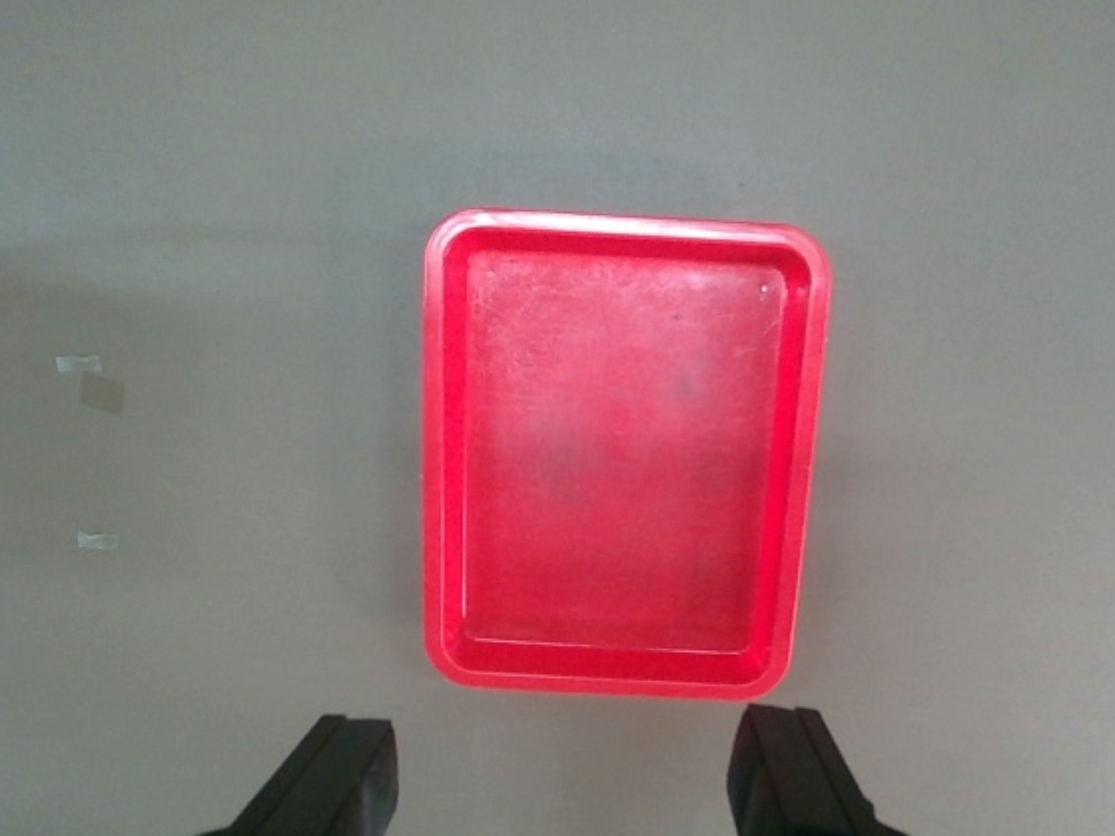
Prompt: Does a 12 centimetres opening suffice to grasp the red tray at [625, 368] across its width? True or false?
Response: False

